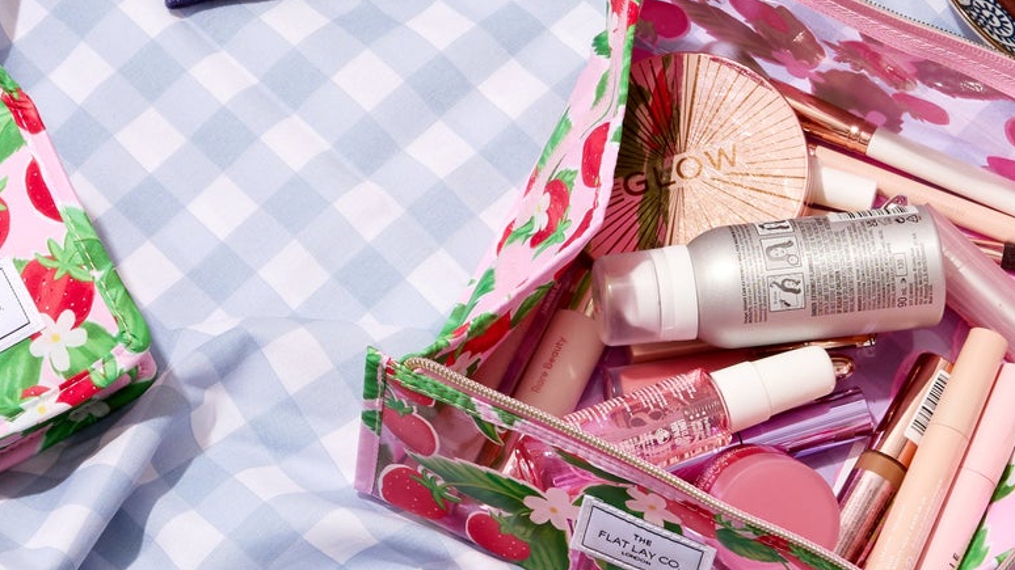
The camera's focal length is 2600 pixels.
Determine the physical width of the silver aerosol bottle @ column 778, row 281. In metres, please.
0.043 m.

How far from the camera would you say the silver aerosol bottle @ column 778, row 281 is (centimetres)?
93.8 cm.

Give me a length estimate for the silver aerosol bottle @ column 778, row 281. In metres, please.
0.126 m.

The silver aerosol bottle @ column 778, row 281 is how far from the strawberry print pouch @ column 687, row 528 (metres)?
0.099 m.

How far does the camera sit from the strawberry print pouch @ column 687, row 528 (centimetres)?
91.3 cm.

